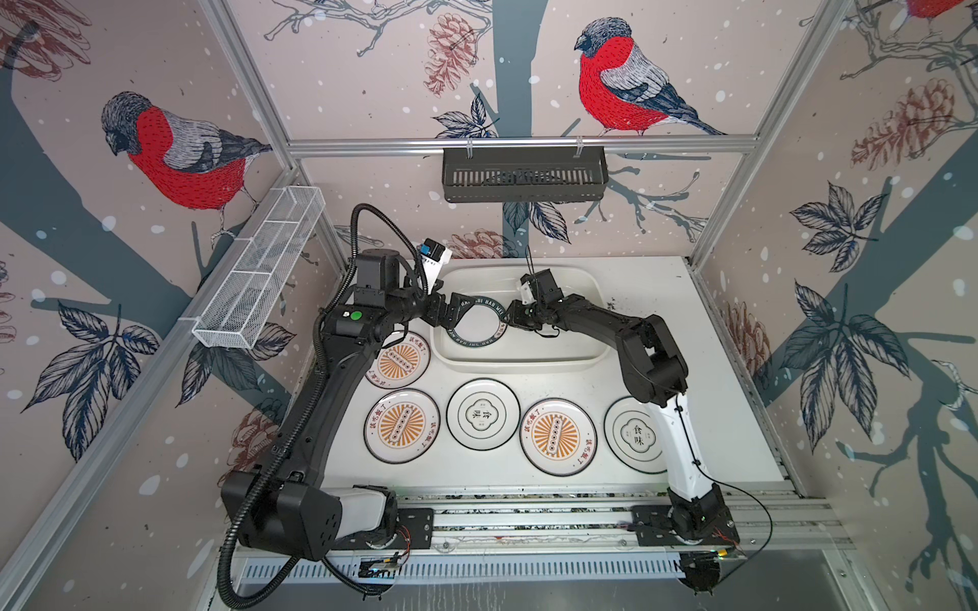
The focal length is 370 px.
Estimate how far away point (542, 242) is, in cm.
122.9
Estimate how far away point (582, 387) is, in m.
0.953
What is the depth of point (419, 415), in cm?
90.2
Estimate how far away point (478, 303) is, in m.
1.103
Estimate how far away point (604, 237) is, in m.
1.210
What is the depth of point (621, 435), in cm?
86.5
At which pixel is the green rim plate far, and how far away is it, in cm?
(478, 327), 104.7 cm
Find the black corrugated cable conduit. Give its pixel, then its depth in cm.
(419, 265), 62.4 cm
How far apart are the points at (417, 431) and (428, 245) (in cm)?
47.8
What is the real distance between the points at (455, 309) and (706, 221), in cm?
91.1
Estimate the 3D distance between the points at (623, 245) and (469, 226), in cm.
50.9
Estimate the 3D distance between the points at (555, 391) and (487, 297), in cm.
35.5
